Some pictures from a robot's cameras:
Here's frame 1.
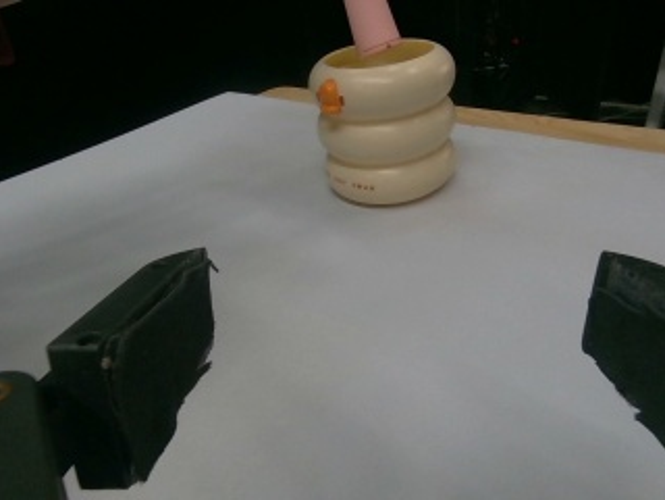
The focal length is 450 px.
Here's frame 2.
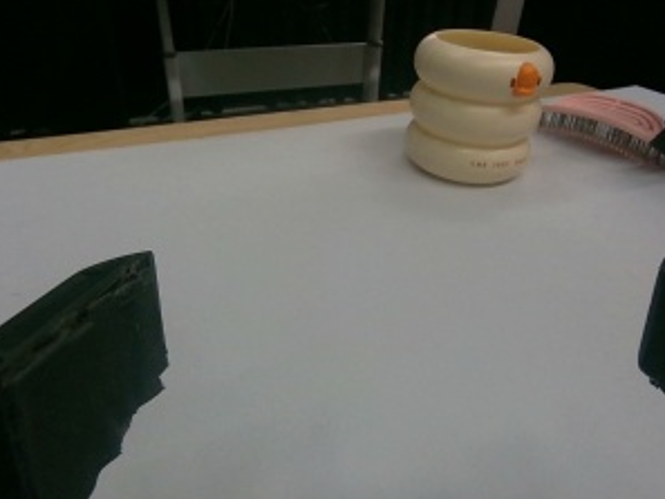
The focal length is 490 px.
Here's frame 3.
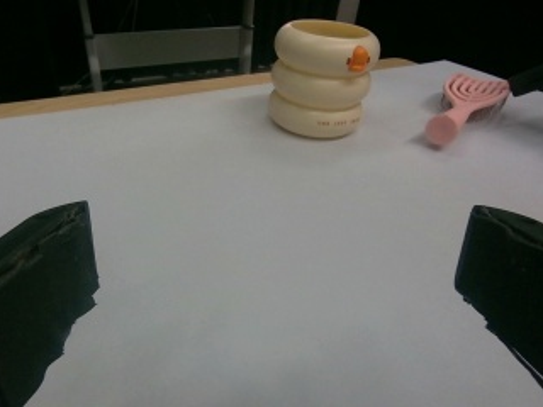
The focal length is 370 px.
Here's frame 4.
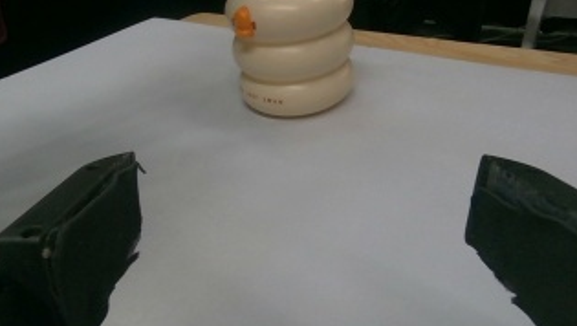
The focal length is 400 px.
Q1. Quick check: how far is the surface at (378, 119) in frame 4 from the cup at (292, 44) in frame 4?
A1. 9.0 cm

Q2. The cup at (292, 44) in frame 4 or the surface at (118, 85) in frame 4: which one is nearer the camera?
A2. the cup at (292, 44) in frame 4

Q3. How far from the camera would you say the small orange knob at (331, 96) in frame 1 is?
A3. 29.2 cm

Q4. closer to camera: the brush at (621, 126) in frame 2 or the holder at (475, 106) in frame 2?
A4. the holder

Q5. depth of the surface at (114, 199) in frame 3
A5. 27.4 cm

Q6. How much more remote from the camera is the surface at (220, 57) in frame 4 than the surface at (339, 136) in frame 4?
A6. 16.1 cm

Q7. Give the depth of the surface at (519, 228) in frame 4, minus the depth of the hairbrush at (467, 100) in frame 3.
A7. -36.8 cm

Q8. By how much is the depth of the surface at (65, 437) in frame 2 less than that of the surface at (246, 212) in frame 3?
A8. 21.4 cm

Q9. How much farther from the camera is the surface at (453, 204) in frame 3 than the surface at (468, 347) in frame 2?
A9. 8.8 cm

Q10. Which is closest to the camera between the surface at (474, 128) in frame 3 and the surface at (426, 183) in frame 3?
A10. the surface at (426, 183) in frame 3

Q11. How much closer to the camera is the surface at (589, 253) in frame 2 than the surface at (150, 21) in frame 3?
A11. 145.4 cm

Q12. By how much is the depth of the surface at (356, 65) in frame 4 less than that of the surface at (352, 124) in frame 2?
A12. 7.3 cm

